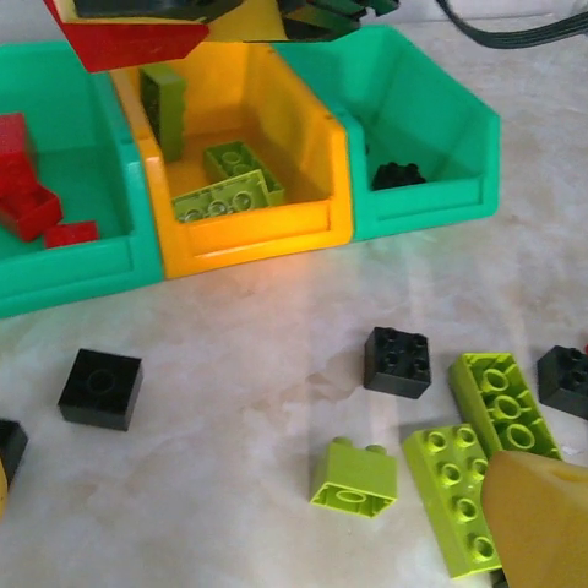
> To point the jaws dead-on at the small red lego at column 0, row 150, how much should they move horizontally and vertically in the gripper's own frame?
left 14.1 centimeters, up 2.7 centimeters
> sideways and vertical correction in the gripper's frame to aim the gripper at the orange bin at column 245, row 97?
right 0.2 centimeters, up 4.7 centimeters
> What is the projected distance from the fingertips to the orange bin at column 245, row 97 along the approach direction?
34.6 centimeters
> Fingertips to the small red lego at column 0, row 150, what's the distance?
25.9 centimeters
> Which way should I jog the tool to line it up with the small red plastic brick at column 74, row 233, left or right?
left
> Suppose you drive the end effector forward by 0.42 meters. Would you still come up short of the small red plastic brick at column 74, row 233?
no
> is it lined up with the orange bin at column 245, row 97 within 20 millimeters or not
no
